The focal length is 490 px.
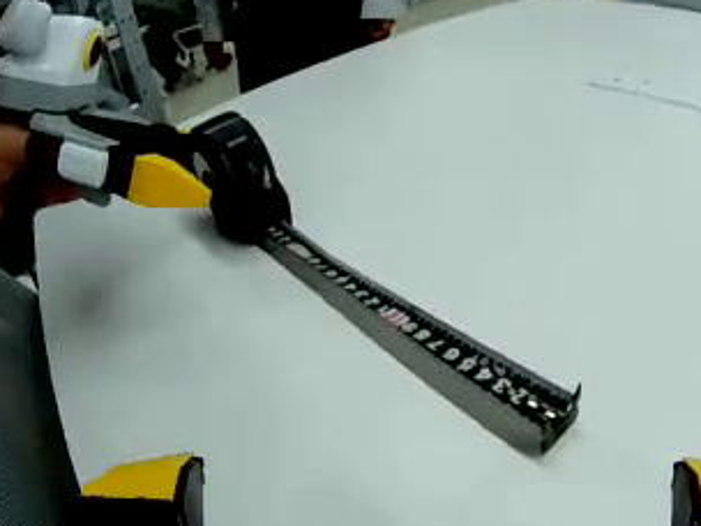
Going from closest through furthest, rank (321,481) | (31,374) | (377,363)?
(321,481) < (377,363) < (31,374)

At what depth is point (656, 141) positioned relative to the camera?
31.9 centimetres

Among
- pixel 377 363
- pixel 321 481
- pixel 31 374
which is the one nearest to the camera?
pixel 321 481

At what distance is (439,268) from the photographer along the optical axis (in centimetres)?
27.2

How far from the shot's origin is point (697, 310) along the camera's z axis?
0.634ft

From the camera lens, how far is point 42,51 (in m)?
0.24

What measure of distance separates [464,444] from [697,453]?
9.5 centimetres

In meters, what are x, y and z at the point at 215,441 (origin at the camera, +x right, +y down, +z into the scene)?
(-0.066, 0.085, 0.217)

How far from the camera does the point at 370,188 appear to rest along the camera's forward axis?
369 millimetres

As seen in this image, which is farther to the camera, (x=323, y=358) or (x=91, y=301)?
(x=91, y=301)

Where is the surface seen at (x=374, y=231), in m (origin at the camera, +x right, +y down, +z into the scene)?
(0.016, -0.020, 0.321)

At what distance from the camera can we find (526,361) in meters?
0.21

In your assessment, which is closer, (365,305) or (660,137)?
(365,305)

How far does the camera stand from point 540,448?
17.0cm

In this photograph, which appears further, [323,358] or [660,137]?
[660,137]

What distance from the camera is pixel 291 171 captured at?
0.43 meters

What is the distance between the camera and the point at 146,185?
0.899 ft

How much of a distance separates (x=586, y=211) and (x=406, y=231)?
115 millimetres

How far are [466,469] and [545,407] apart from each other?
40mm

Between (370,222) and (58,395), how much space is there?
24.6 centimetres

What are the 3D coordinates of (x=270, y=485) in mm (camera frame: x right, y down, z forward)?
(-37, 94, 191)

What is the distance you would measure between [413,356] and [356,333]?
0.04 meters
